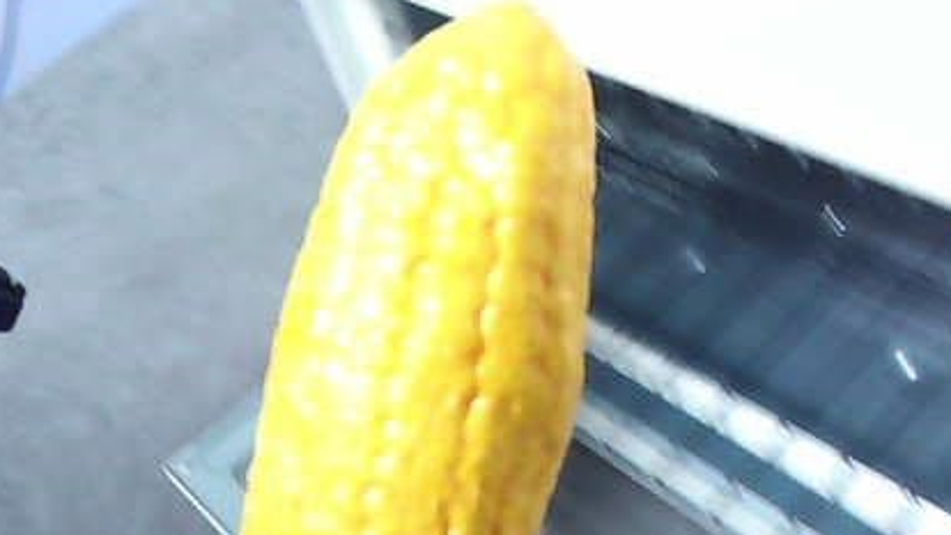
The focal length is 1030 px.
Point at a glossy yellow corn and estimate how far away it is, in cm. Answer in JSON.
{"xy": [414, 442], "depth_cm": 11.0}
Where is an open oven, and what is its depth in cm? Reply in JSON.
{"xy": [814, 329], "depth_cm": 44.5}
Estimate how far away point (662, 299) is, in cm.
47.2
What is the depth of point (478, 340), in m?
0.110
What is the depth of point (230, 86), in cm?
71.7
